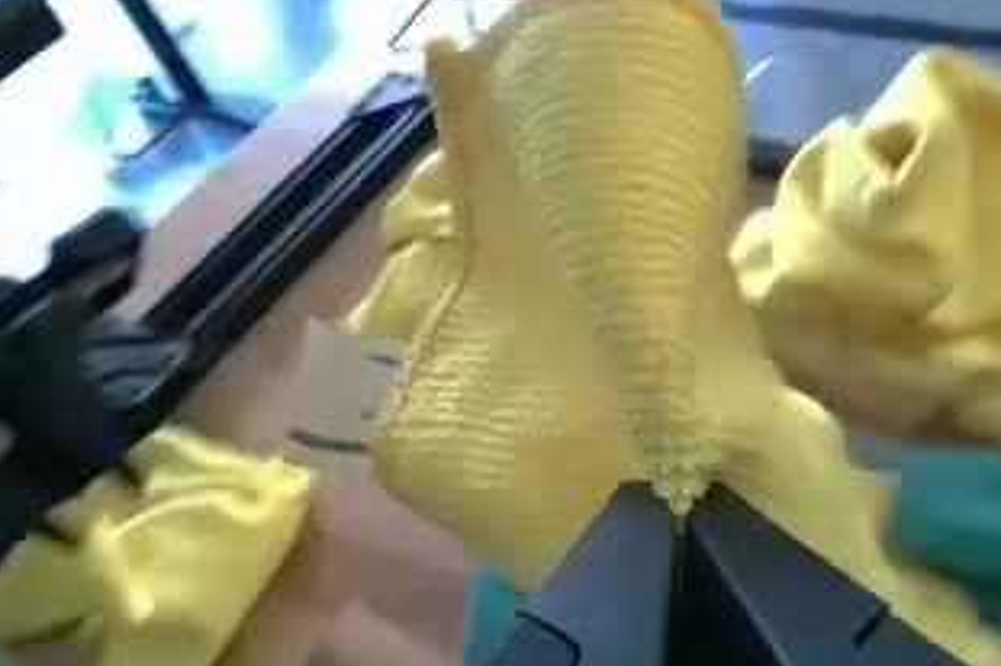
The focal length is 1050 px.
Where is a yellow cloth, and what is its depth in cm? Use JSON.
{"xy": [928, 249], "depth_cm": 44.0}
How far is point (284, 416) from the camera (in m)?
0.666
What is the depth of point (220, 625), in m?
0.540
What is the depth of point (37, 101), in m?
2.827
